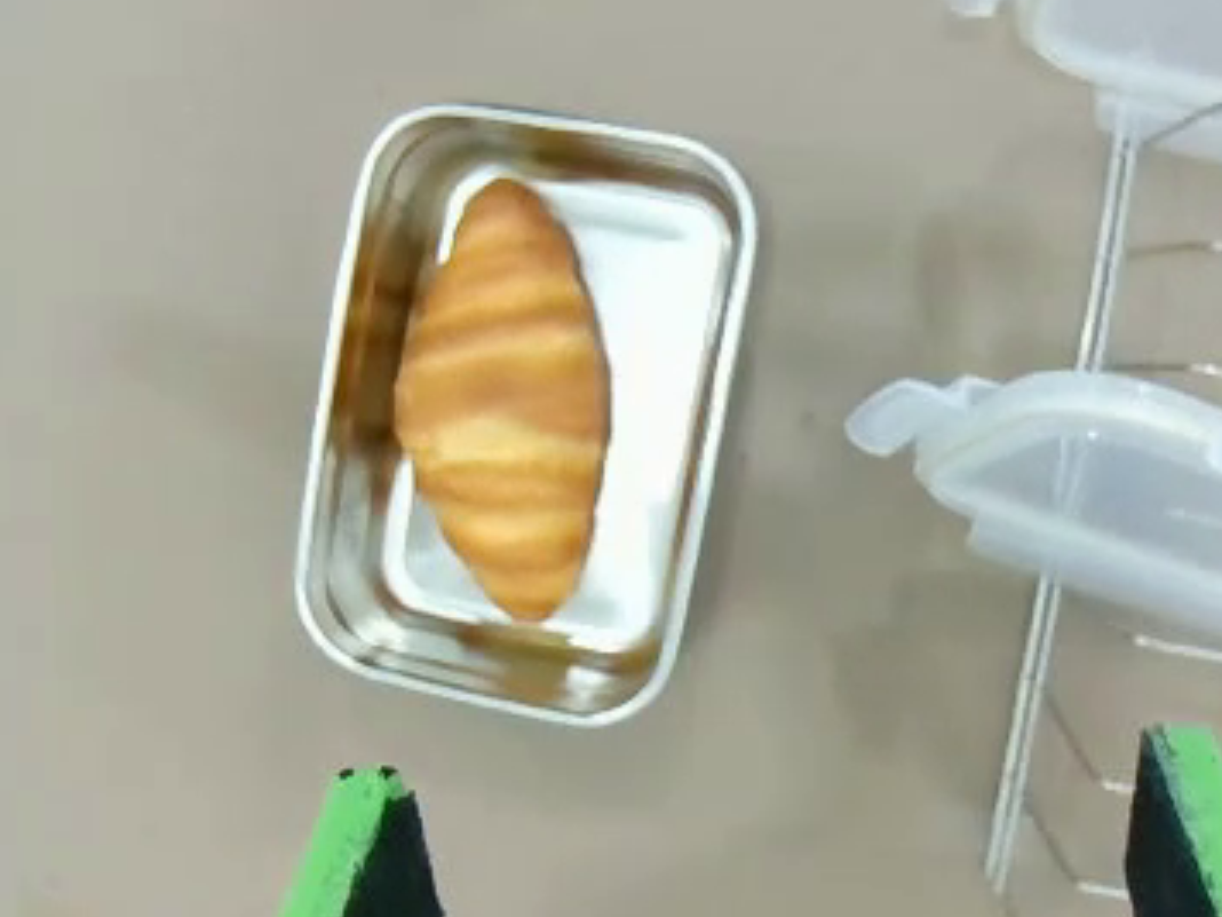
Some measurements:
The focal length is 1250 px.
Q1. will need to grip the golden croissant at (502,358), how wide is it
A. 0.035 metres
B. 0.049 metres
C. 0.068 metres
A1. C

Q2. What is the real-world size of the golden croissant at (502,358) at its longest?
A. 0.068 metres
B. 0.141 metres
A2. B

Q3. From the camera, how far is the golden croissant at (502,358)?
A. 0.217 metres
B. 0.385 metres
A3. B

